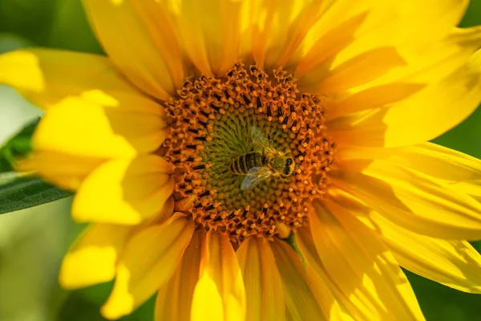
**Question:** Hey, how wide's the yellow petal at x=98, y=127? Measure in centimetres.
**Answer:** roughly 1.2 centimetres

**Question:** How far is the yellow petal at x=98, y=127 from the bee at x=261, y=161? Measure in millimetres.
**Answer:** roughly 50 millimetres

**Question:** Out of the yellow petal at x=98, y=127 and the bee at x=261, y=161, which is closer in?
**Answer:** the yellow petal

